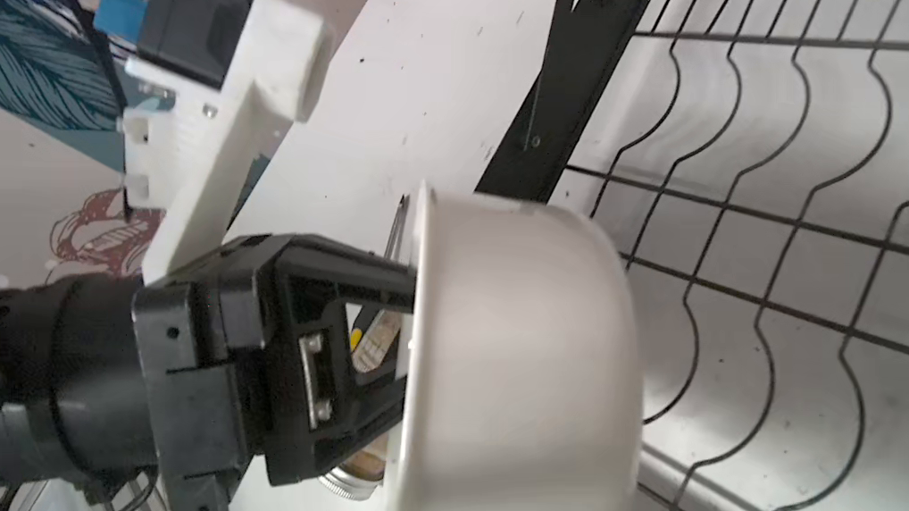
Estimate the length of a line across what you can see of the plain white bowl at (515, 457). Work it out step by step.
Physical size ≈ 4.9 cm
Edge pixels: (405, 406), (639, 431)
Size in the image = √((639 − 405)² + (431 − 406)²) = 235 px
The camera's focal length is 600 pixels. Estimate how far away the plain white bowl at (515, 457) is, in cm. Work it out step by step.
Depth = focal length × physical size / size in the image = 600 × 4.9 / 235 = 12.5 cm
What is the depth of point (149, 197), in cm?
18.4
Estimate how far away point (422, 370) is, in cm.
11.6
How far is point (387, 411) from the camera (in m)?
0.20
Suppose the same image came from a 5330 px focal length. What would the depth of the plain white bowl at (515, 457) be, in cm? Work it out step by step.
Depth = focal length × physical size / size in the image = 5330 × 4.9 / 235 = 111.1 cm
